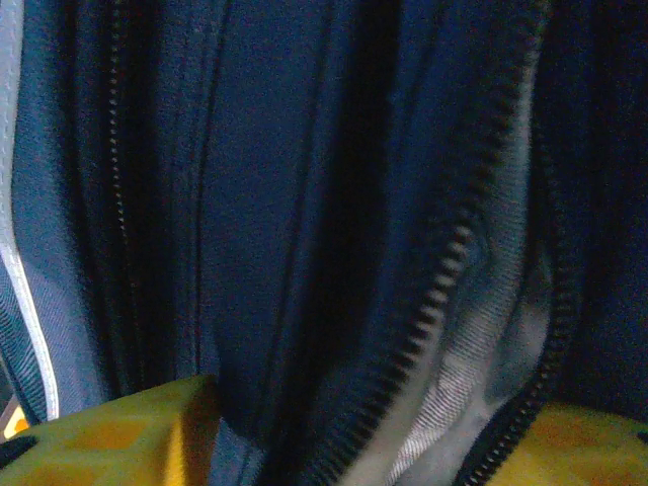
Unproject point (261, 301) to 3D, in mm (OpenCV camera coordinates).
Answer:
(-13, 11, 80)

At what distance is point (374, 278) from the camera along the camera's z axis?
70 millimetres

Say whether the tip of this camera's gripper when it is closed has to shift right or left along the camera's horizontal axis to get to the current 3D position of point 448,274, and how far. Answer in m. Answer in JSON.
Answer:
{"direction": "right", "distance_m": 0.018}

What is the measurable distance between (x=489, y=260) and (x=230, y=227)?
0.049 m

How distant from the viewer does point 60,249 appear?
0.330 feet

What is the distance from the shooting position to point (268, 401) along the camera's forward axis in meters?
0.083

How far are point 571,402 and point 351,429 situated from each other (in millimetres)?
41

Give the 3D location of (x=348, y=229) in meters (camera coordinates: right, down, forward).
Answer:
(0.004, -0.003, 0.073)

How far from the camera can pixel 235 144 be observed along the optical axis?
7.7cm

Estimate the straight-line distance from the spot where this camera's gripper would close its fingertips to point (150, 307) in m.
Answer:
0.051

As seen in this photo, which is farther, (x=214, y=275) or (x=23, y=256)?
(x=23, y=256)

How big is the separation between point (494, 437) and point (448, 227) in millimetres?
36

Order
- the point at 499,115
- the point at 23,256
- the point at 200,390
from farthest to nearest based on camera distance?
the point at 23,256, the point at 200,390, the point at 499,115

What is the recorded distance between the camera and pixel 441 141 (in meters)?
0.062

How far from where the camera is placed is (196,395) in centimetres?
7.9

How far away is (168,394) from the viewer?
79mm

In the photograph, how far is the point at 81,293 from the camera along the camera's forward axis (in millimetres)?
102

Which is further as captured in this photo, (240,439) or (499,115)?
(240,439)

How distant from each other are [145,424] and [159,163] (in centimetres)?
5.4

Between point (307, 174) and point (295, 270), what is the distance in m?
0.018

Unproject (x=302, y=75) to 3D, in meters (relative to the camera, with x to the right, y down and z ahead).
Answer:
(-0.004, -0.030, 0.068)

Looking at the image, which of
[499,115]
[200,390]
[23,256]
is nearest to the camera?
[499,115]

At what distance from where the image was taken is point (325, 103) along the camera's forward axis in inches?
2.65

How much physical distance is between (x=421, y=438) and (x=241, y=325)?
0.042 meters

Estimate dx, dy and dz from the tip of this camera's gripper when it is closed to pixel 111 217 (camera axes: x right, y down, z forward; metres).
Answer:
(-0.054, -0.042, 0.004)
